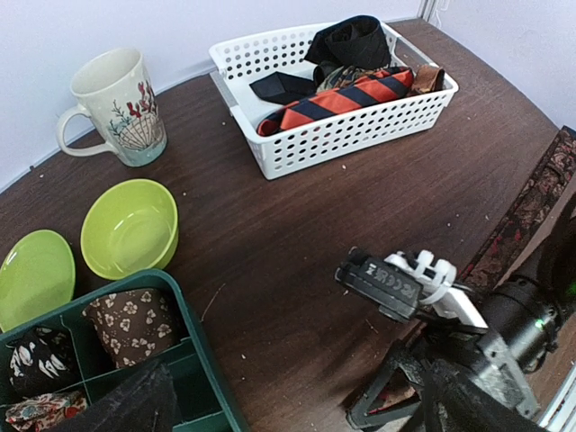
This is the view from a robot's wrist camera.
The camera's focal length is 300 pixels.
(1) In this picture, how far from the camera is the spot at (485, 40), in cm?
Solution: 56.6
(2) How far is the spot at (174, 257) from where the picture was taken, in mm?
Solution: 313
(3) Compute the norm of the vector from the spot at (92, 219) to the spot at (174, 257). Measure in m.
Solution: 0.104
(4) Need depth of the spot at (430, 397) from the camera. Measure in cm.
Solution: 8.5
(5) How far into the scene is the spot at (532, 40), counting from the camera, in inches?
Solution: 17.9
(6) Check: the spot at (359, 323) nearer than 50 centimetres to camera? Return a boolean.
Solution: true
